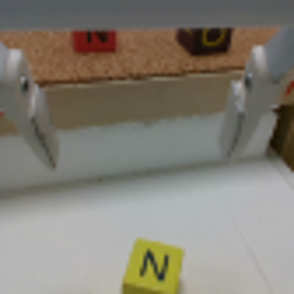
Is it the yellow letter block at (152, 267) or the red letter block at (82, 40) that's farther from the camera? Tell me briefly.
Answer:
I'd go with the red letter block.
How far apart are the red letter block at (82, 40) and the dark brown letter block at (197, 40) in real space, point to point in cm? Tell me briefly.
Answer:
Estimated: 9.3 cm.
